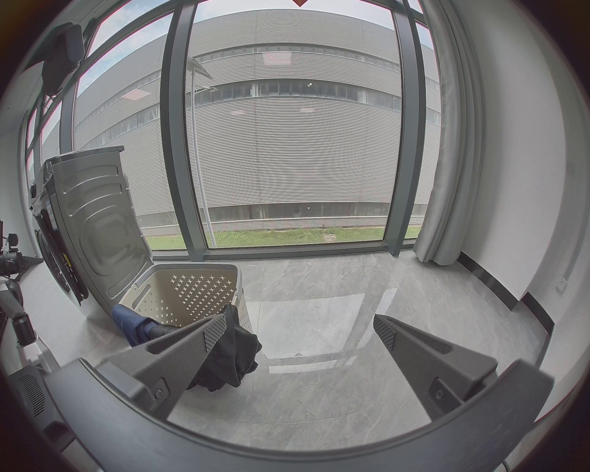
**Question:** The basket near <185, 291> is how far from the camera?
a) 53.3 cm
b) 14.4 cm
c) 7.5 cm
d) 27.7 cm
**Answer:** a

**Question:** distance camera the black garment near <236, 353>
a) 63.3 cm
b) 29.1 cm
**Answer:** b

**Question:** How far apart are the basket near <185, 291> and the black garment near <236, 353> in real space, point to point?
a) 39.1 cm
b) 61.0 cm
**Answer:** a

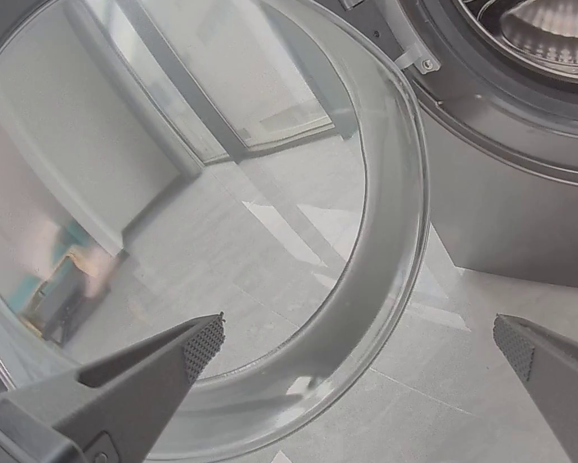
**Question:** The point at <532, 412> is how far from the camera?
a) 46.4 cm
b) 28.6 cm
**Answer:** b

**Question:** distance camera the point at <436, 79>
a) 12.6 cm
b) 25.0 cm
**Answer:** b

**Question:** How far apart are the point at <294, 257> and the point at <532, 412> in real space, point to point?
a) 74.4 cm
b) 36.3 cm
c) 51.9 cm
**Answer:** a

